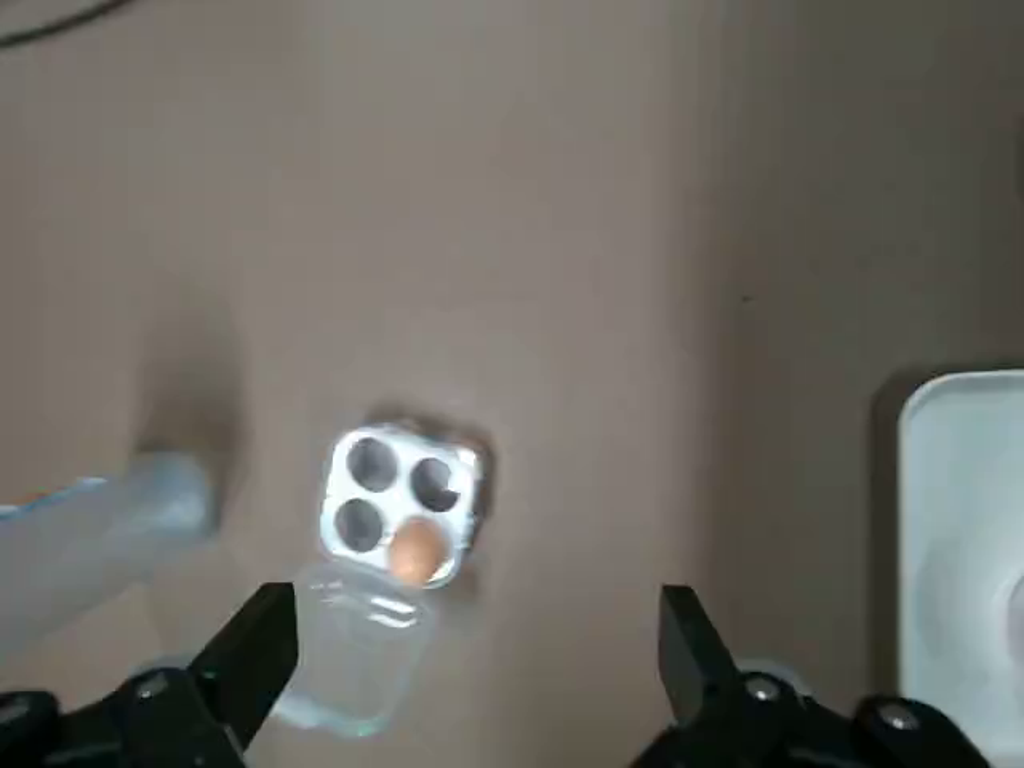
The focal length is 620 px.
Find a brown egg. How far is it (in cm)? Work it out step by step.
Pixel: (418, 551)
Opposite edges: (397, 577), (437, 523)
Size in pixels = sqrt((437 - 397)**2 + (577 - 523)**2) = 67 px
True size ~ 4.4 cm
Depth = focal length * true size / size in pixels = 620 * 4.4 / 67 = 40.7 cm
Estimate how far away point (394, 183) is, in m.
0.437
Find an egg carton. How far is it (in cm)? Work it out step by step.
Pixel: (392, 472)
Opposite edges: (327, 478), (476, 524)
Size in pixels = sqrt((476 - 327)**2 + (524 - 478)**2) = 156 px
True size ~ 11.3 cm
Depth = focal length * true size / size in pixels = 620 * 11.3 / 156 = 44.9 cm
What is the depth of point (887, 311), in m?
0.392
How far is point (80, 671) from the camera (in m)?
0.545
